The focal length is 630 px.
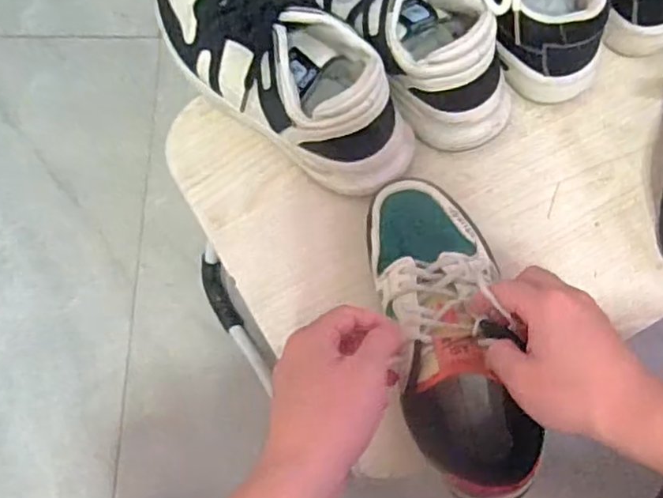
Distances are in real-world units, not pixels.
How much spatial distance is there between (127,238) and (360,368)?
612 millimetres

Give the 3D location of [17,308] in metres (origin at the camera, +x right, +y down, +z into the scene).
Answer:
(-0.400, 0.084, 0.897)

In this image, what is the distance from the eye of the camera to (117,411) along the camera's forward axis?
0.834 m

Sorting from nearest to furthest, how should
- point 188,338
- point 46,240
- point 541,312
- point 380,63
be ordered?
point 541,312, point 380,63, point 188,338, point 46,240

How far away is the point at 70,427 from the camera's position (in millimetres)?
837

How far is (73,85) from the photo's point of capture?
3.223ft

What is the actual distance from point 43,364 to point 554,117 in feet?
2.281

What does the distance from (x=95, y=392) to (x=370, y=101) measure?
55.8cm

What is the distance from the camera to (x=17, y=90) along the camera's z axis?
3.290 feet

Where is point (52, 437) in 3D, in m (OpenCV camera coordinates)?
(-0.342, 0.241, 0.837)

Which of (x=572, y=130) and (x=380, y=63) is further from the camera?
(x=572, y=130)

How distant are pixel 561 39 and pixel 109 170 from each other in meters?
0.651

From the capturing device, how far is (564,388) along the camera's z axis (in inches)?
13.74

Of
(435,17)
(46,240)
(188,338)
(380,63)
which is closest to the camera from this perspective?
(380,63)

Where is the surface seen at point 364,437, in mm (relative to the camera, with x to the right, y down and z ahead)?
(20, 110, 357)

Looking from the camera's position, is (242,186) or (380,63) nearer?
(380,63)

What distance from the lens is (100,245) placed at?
911mm

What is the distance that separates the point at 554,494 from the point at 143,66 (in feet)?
2.606

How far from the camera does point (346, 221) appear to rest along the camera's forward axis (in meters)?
0.584

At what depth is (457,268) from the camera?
0.482m

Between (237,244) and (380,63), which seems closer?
(380,63)

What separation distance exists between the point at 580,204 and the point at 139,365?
0.587m

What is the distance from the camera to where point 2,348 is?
88.3 centimetres
